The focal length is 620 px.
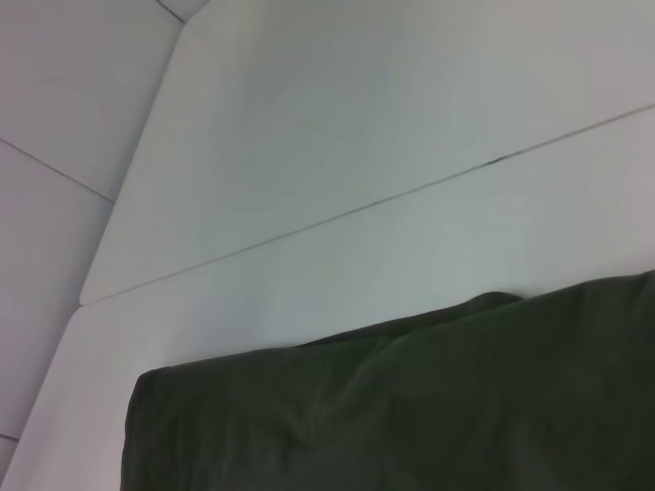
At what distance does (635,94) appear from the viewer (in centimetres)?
37.7

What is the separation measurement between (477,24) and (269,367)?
13.16 inches

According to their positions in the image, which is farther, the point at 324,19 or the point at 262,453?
the point at 324,19

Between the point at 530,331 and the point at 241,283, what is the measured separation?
333 millimetres

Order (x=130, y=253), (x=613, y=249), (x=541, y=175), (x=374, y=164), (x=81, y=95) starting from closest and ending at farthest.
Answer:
(x=613, y=249), (x=541, y=175), (x=374, y=164), (x=130, y=253), (x=81, y=95)

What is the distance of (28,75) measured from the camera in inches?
37.80

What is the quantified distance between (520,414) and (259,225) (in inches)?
14.40

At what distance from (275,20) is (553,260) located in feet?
2.025

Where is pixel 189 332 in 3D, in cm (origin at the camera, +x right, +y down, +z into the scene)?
(-14.7, 8.7, 63.6)

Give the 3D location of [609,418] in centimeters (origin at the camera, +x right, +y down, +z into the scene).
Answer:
(13.1, 8.1, 29.7)

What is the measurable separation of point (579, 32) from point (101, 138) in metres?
0.811

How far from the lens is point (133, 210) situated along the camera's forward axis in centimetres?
92.7

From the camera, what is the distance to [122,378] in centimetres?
70.0

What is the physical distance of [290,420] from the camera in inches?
18.10

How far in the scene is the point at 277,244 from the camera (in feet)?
1.937

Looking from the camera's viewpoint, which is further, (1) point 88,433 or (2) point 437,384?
(1) point 88,433

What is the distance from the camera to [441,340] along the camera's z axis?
379mm

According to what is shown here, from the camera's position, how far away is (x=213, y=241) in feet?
2.269

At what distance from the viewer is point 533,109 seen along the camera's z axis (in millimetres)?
431

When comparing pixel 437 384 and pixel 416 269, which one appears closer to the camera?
pixel 437 384

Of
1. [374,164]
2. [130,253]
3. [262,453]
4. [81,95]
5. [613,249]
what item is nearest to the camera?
[613,249]

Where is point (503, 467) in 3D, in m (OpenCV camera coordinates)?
(0.088, 0.114, 0.324)

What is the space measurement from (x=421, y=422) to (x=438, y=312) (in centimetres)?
7.4
